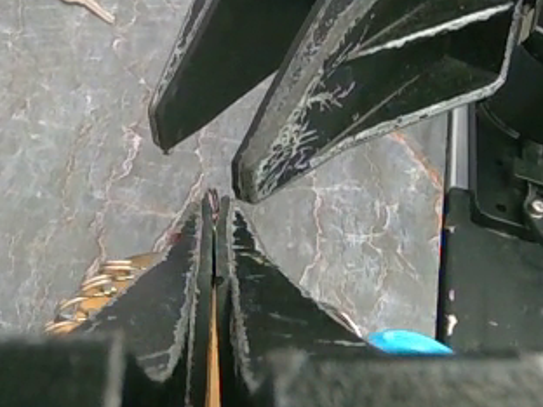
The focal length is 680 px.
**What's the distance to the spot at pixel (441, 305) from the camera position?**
35.9cm

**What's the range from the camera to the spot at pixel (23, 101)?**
38.9cm

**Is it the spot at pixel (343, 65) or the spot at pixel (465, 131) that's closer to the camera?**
The spot at pixel (343, 65)

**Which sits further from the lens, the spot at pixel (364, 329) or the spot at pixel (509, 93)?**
The spot at pixel (509, 93)

